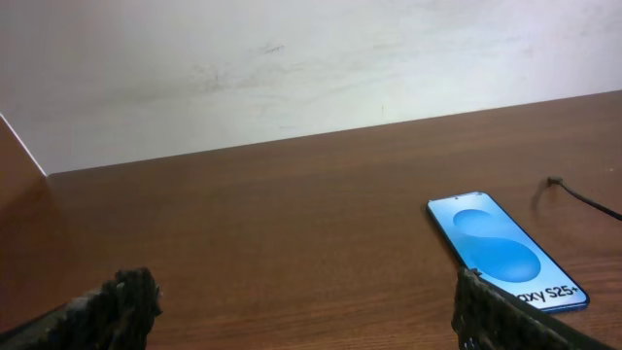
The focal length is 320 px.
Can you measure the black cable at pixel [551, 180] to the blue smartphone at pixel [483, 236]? 154 mm
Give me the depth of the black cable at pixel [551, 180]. 391 mm
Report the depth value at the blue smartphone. 320 mm
